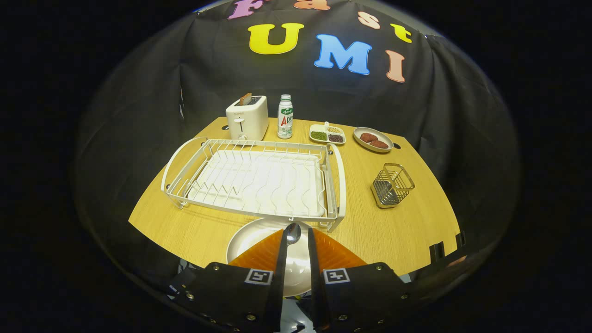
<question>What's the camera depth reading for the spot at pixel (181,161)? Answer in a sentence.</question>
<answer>The spot at pixel (181,161) is at a depth of 436mm.</answer>
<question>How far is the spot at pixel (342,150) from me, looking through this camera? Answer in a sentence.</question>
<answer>Along the camera's viewing axis, the spot at pixel (342,150) is 581mm out.</answer>
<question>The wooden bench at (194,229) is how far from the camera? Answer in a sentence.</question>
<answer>In camera coordinates, the wooden bench at (194,229) has a depth of 265mm.</answer>
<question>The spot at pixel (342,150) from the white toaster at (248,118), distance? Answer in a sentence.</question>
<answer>Going straight from the spot at pixel (342,150) to the white toaster at (248,118) covers 379mm.</answer>
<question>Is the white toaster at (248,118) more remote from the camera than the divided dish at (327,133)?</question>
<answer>no</answer>
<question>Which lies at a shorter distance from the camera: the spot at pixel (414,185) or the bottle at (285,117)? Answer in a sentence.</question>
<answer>The nearer to the camera, of the spot at pixel (414,185) and the bottle at (285,117), is the spot at pixel (414,185).</answer>
